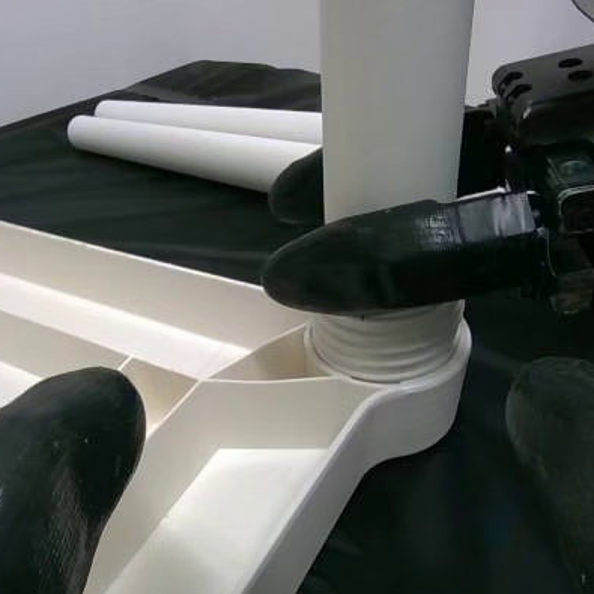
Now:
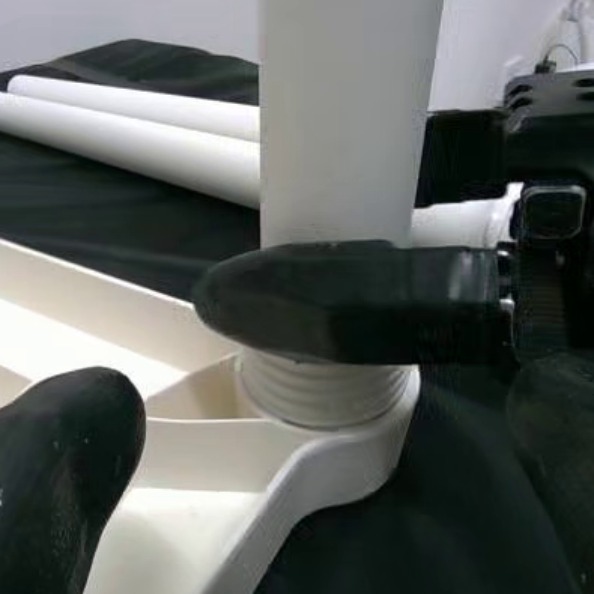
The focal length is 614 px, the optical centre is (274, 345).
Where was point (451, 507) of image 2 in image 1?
[511, 458]
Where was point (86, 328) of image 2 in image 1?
[176, 315]
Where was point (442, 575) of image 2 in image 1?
[502, 514]
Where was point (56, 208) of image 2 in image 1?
[143, 216]
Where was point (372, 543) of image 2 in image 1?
[436, 489]
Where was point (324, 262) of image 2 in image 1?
[381, 230]
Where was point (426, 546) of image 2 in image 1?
[487, 491]
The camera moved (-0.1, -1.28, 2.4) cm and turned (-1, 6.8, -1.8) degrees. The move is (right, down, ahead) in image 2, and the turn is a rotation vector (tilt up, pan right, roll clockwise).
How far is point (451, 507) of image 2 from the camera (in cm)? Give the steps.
Match in image 1: (511, 458)
Lens distortion: small
Without the rotation = (511, 458) rotated by (1, -6.8, 1.8) degrees = (427, 449)
Parallax in y = 449 - 507 = -58 px
Pixels from centre = 449 - 345 = 104 px
Depth = (focal length * move down - pixels from centre * move ahead) / parallax = (614 * (-1.28) - 104 * 2.4) / (-58) = (-785.92 - 249.6) / (-58) = -1035.52 / (-58) = 17.9 cm
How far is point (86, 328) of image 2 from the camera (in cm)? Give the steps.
Match in image 1: (176, 315)
Lens distortion: small
Without the rotation = (176, 315) rotated by (1, -6.8, 1.8) degrees = (101, 299)
Parallax in y = 299 - 328 = -29 px
Pixels from centre = 299 - 345 = -46 px
Depth = (focal length * move down - pixels from centre * move ahead) / parallax = (614 * (-1.28) - (-46) * 2.4) / (-29) = (-785.92 - (-110.4)) / (-29) = -675.52 / (-29) = 23.3 cm
